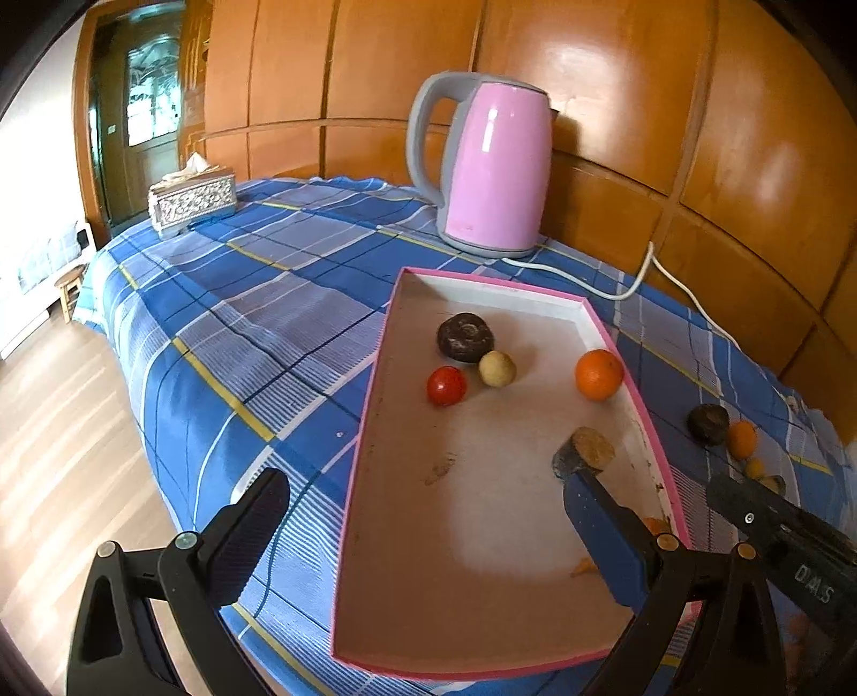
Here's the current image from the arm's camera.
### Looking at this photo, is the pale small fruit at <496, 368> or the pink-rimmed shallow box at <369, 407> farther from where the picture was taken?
the pale small fruit

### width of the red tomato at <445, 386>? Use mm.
approximately 26 millimetres

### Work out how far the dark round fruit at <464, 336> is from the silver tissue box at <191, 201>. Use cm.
approximately 55.4 centimetres

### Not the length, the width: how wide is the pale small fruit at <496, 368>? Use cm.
approximately 2.6 centimetres

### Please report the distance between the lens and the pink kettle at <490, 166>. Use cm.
approximately 33.2 centimetres

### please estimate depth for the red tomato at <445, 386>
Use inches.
approximately 8.2 inches

